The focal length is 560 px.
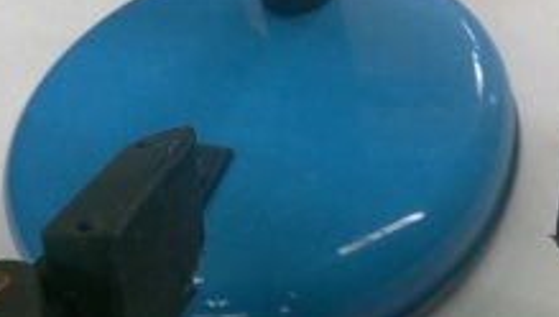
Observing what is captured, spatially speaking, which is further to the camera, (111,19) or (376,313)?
(111,19)

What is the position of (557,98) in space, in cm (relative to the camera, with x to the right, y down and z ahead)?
(8.2, -1.8, 15.6)

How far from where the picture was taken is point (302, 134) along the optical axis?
0.135 meters

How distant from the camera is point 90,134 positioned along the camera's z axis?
0.151 meters

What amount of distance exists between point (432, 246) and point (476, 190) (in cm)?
1.7

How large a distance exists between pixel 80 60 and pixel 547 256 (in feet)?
0.462

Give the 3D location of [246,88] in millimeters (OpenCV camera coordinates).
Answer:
(-8, -19, 149)

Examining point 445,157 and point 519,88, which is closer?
point 445,157

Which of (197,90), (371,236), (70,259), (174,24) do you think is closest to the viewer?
(70,259)

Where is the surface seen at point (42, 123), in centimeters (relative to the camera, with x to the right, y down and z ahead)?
(-6.3, -0.9, 15.8)

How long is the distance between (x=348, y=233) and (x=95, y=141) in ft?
0.236

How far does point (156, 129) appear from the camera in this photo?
0.480 ft

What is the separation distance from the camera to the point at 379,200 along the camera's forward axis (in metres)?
0.120

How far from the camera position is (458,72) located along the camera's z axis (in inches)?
5.47

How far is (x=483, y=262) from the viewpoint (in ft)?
0.423

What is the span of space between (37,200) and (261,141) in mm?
56

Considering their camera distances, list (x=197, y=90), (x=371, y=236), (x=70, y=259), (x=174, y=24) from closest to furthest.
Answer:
1. (x=70, y=259)
2. (x=371, y=236)
3. (x=197, y=90)
4. (x=174, y=24)

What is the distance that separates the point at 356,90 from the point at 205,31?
0.053 metres

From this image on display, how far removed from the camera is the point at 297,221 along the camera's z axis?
12.1 centimetres

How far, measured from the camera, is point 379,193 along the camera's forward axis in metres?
0.122

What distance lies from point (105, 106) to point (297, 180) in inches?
2.42

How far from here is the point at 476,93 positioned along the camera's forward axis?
13.4cm

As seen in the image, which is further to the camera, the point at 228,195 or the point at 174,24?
the point at 174,24
